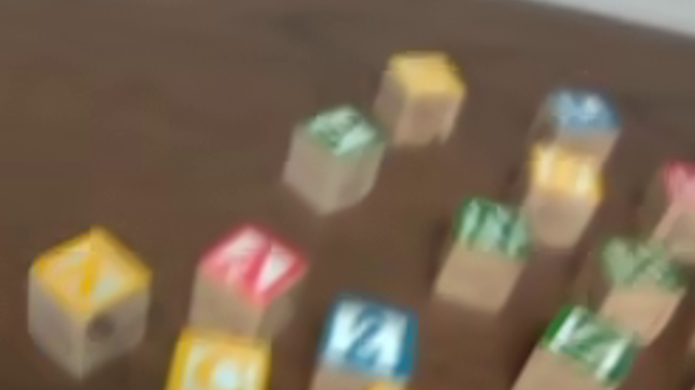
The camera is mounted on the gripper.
- range to the yellow-faced cube @ x=419, y=103: 43 cm
- width across the block @ x=86, y=278: 5 cm
- width of the yellow-faced cube @ x=419, y=103 in scene: 4 cm
- the block @ x=86, y=278 depth value: 31 cm
